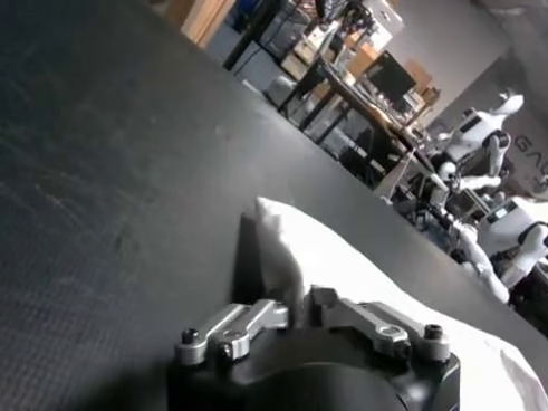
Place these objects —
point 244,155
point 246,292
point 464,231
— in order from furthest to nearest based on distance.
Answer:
1. point 464,231
2. point 244,155
3. point 246,292

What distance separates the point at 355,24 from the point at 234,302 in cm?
411.8

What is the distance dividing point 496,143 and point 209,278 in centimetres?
281.2

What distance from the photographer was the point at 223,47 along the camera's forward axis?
4.080m

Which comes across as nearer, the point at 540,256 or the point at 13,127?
the point at 13,127

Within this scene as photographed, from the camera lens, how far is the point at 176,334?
0.181 m

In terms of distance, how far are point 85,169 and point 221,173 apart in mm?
122

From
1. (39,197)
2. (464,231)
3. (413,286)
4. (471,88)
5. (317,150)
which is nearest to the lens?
(39,197)

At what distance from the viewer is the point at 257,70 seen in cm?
443.3

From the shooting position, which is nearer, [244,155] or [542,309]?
[244,155]

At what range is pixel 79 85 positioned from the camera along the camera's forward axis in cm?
26.6

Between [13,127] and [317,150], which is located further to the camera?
[317,150]

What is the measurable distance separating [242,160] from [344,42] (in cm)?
398.4

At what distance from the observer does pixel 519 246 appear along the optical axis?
1748mm

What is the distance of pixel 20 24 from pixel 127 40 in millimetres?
119

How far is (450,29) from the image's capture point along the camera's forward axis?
6353 millimetres

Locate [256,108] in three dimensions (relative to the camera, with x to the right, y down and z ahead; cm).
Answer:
(-2.4, -13.3, 50.9)

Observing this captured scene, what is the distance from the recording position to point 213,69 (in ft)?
1.641

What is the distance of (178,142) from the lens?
30.7cm

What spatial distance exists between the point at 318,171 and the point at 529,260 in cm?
165.8

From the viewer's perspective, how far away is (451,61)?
21.539 ft

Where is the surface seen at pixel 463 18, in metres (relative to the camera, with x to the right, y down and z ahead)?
(3.304, -3.251, 6.234)

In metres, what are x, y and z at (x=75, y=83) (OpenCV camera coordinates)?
(-0.141, -0.087, 0.264)
